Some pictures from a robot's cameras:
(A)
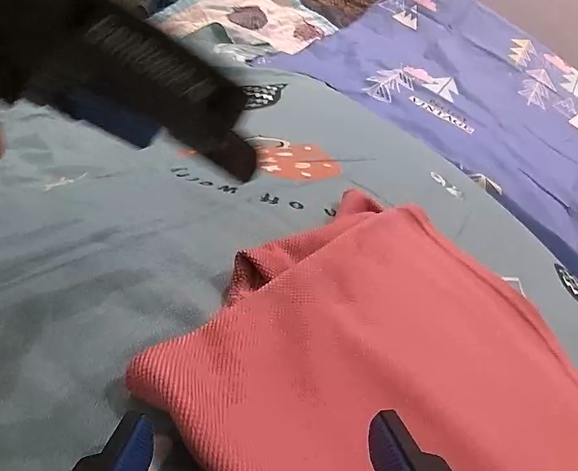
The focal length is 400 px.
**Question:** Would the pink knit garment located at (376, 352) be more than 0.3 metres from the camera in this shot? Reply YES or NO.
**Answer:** NO

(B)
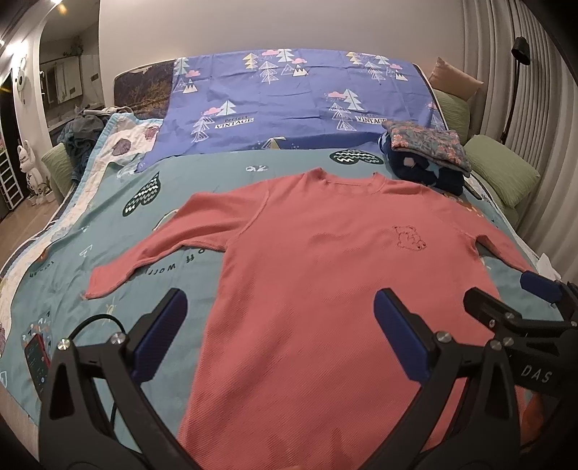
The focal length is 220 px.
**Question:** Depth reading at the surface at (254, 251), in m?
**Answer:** approximately 0.261 metres

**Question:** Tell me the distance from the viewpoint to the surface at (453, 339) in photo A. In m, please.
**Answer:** approximately 0.199 metres

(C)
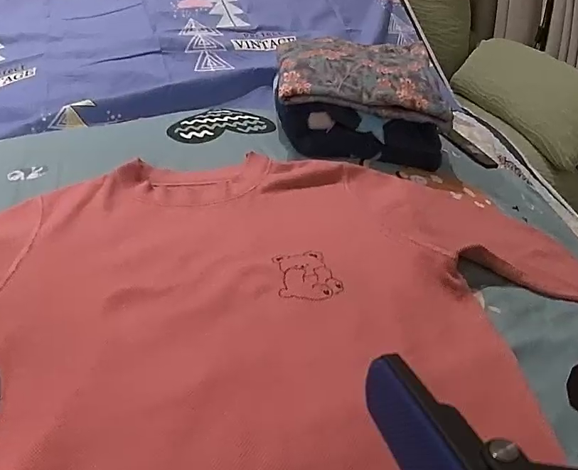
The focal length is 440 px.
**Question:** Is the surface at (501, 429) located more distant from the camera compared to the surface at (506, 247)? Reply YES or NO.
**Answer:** NO

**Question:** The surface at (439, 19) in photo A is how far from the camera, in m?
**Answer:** approximately 1.047 metres

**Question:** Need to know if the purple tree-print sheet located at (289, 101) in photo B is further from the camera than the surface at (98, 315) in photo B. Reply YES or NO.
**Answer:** YES

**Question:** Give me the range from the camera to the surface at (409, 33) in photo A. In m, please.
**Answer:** approximately 1.050 metres

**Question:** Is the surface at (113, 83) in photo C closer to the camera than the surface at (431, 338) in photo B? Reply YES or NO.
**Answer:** NO

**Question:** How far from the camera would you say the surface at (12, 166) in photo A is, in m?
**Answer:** approximately 0.308 metres

